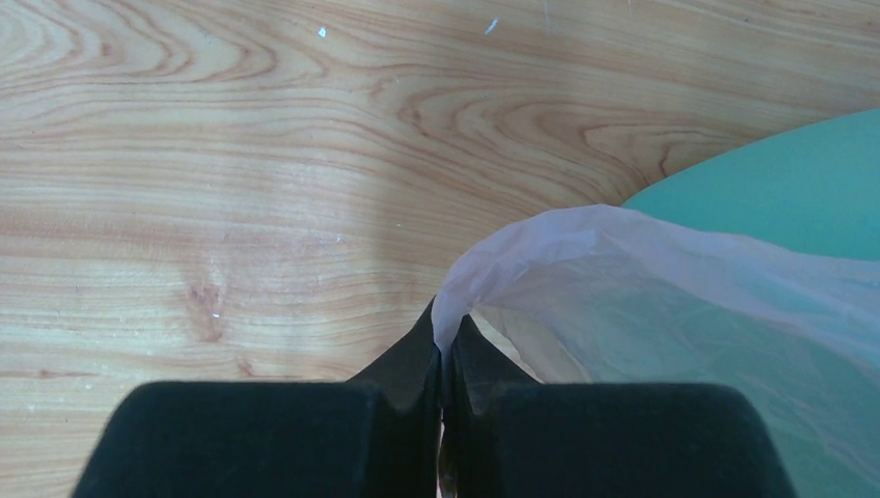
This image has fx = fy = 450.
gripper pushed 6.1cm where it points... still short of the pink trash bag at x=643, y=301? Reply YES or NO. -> NO
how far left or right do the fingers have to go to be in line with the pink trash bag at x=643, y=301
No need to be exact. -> 9cm right
